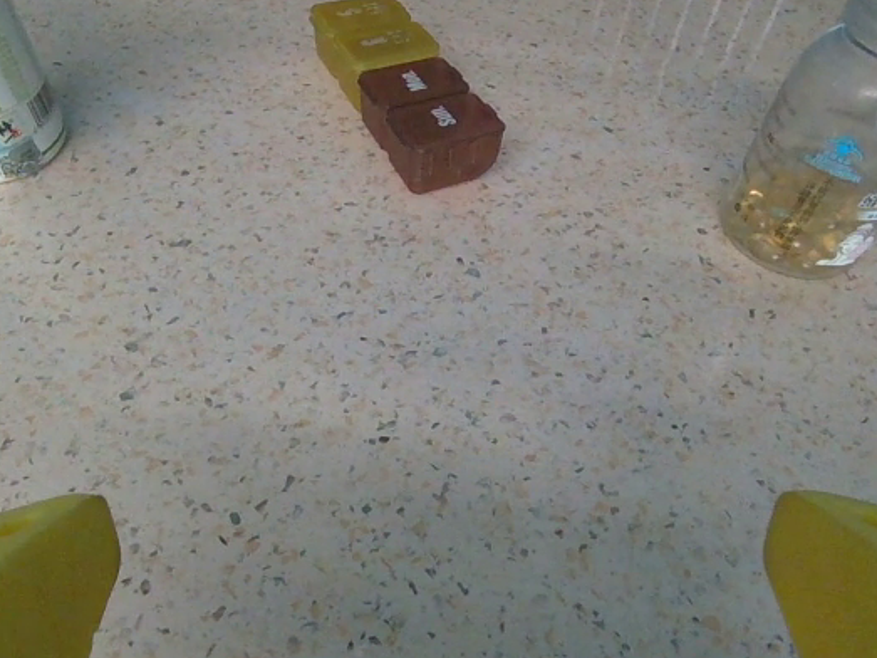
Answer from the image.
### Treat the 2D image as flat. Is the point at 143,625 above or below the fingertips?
In the 2D image, the point at 143,625 is below the fingertips.

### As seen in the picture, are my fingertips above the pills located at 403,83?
No.

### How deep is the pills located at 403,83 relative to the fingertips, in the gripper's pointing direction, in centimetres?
Around 20 cm forward.

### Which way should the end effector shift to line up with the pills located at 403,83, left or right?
Left, I think.

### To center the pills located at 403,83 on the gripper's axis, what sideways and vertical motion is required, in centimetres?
Move the gripper 1 cm left and 3 cm up.

